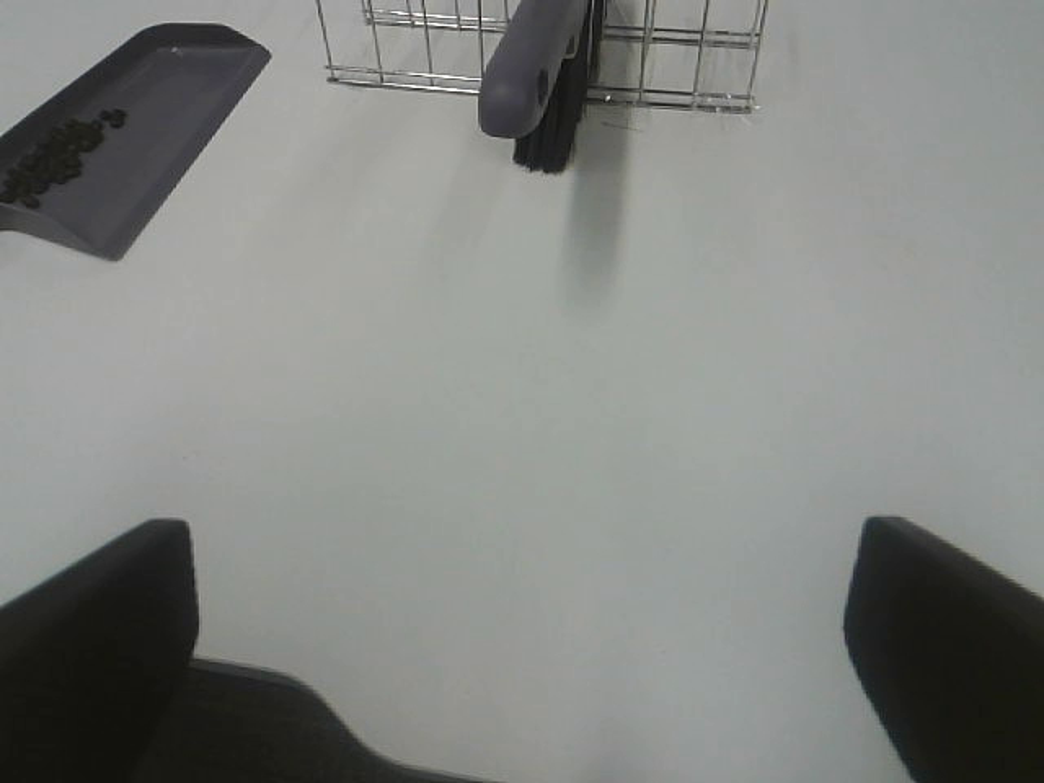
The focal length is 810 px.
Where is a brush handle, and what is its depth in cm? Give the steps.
Pixel: (542, 31)
Edge pixels: (498, 47), (557, 77)
Size in pixels = √((557 − 498)² + (77 − 47)²) = 66 px
True size ≈ 3.0 cm
Depth = focal length × true size / size in pixels = 810 × 3.0 / 66 = 36.8 cm
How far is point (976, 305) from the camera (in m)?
0.448
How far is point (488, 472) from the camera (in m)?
0.392
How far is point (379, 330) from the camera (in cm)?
44.6
